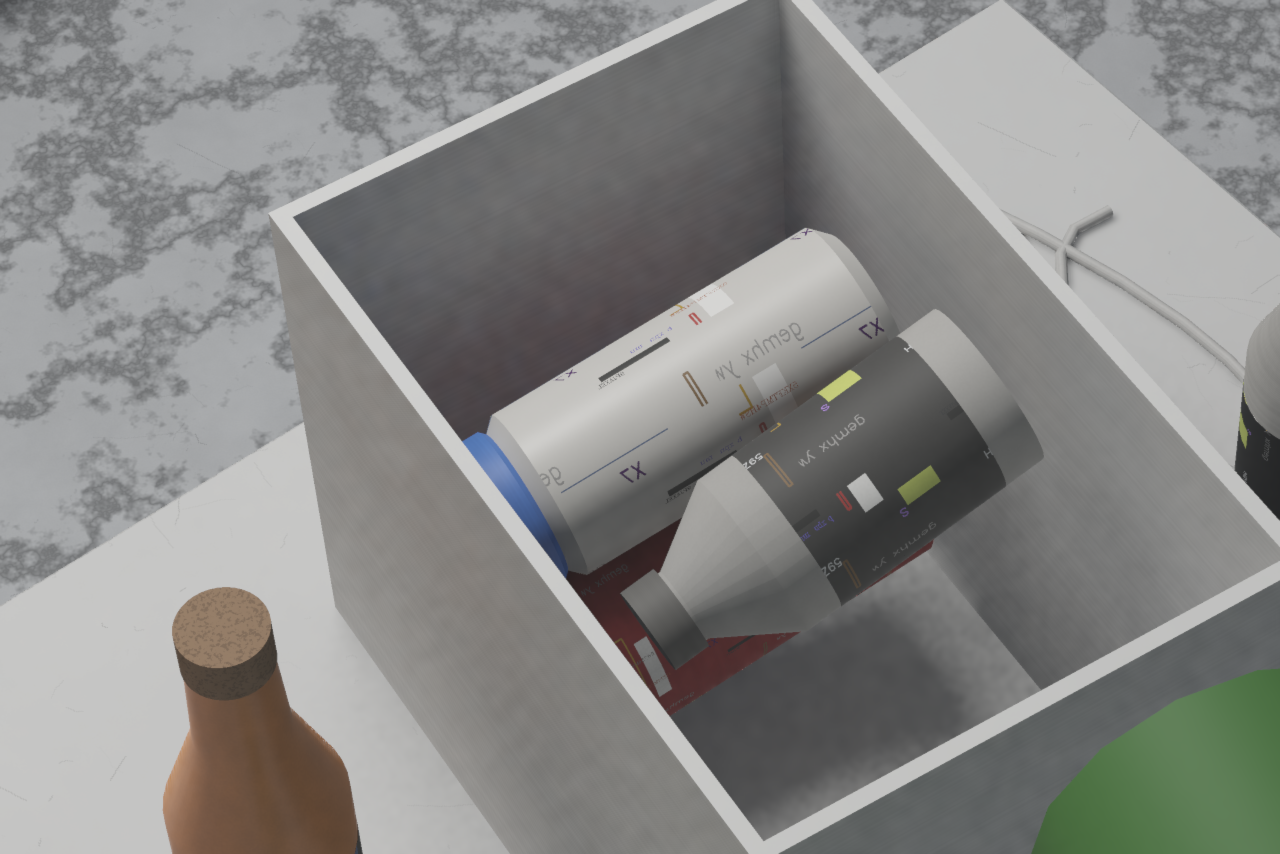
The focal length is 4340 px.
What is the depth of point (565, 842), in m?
1.445
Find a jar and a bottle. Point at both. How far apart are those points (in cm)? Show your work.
Jar: at (679, 399), depth: about 141.6 cm
Bottle: at (837, 493), depth: about 134.8 cm
Difference in the image plane: about 5.7 cm
Depth difference = 141.6 - 134.8 = 6.8 cm
Straight-line distance = sqrt(difference in the image plane^2 + depth difference^2) = sqrt(5.7^2 + 6.8^2) = 8.9 cm
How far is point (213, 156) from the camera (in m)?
2.650
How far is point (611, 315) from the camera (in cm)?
155.2
